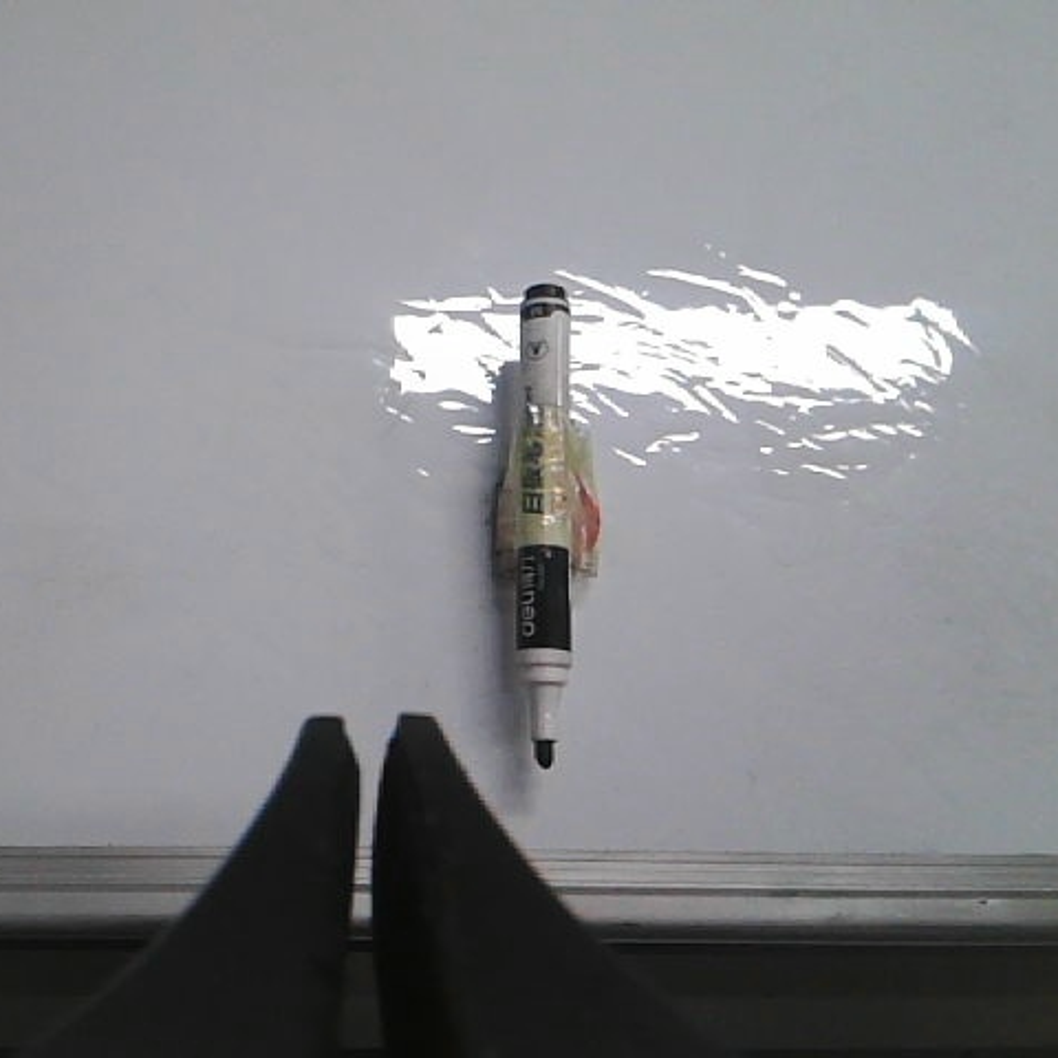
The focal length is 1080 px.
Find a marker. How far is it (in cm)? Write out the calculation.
Location: (541, 468)
Edge pixels: (542, 285), (542, 765)
Size in the image = 765 - 285 = 480 px
Real size ≈ 13.6 cm
Depth = focal length · real size / size in the image = 1080 · 13.6 / 480 = 30.6 cm
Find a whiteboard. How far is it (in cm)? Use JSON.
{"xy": [91, 342], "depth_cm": 33.3}
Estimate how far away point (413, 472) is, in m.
0.325
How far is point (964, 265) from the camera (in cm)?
36.2
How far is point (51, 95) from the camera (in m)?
0.363
